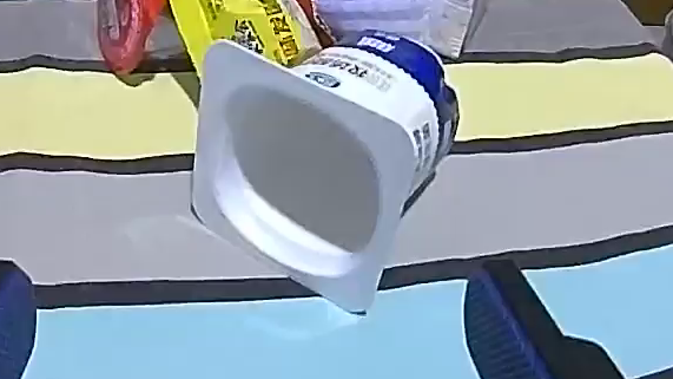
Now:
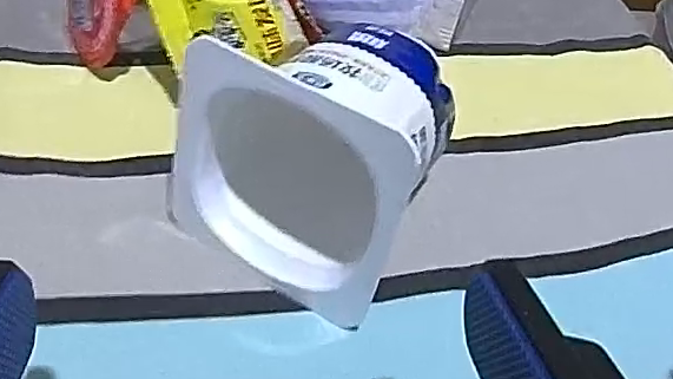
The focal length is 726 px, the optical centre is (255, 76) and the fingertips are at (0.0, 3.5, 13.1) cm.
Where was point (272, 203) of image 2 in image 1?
[285, 196]
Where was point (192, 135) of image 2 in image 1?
[212, 134]
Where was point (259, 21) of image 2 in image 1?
[277, 30]
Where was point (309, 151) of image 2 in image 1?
[320, 147]
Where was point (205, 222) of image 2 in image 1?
[224, 215]
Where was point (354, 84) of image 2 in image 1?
[361, 84]
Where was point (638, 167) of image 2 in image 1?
[641, 167]
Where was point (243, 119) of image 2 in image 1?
[258, 118]
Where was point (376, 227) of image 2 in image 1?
[380, 217]
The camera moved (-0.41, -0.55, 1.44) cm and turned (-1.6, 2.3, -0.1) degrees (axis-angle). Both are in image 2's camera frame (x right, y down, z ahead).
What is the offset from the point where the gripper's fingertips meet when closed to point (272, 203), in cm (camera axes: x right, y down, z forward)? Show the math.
In image 1: (285, 196)
Lens distortion: small
Corrected for the turn = (285, 196) rotated by (1.6, -2.3, 0.1) degrees = (256, 175)
Disparity in y = 175 − 203 = -28 px
Pixels from centre = 175 − 76 = 99 px
Depth = (focal length × move down − pixels from centre × move ahead) ÷ disparity = (726 × (-0.55) − 99 × 1.44) ÷ (-28) = (-399.3 − 142.56) ÷ (-28) = -541.86 ÷ (-28) = 19.4 cm
Right of the camera = (x − centre x) × depth ÷ focal length = (272 − 255) × 19.4 ÷ 726 = 0.5 cm
Down from the camera = (y − centre y) × depth ÷ focal length = (203 − 76) × 19.4 ÷ 726 = 3.4 cm
From the fingertips = (right, down, depth) − fingertips = (0.5, 3.4, 19.4) − (0.0, 3.5, 13.1) = (0.5, -0.1, 6.3) cm
Would the fingertips close on that exact spot? no
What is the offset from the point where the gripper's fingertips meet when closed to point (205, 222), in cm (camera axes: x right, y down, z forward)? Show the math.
In image 1: (224, 215)
Lens distortion: small
Corrected for the turn = (224, 215) rotated by (1.6, -2.3, 0.1) degrees = (195, 194)
Disparity in y = 194 − 222 = -28 px
Pixels from centre = 194 − 76 = 118 px
Depth = (focal length × move down − pixels from centre × move ahead) ÷ disparity = (726 × (-0.55) − 118 × 1.44) ÷ (-28) = (-399.3 − 169.92) ÷ (-28) = -569.22 ÷ (-28) = 20.3 cm
Right of the camera = (x − centre x) × depth ÷ focal length = (205 − 255) × 20.3 ÷ 726 = -1.4 cm
Down from the camera = (y − centre y) × depth ÷ focal length = (222 − 76) × 20.3 ÷ 726 = 4.1 cm
From the fingertips = (right, down, depth) − fingertips = (-1.4, 4.1, 20.3) − (0.0, 3.5, 13.1) = (-1.4, 0.6, 7.2) cm
Would the fingertips close on that exact spot? no
